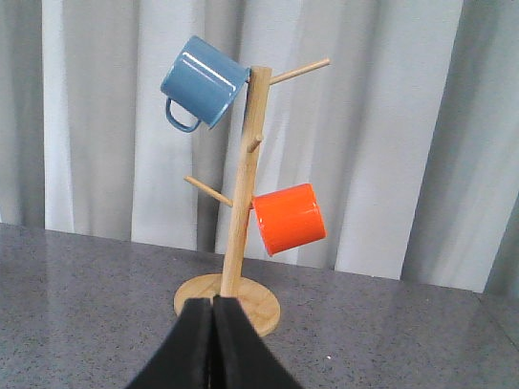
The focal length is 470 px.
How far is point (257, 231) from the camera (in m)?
0.702
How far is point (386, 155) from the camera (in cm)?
62.4
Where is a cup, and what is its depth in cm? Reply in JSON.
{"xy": [204, 80], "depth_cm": 46.1}
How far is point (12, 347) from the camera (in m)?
0.481
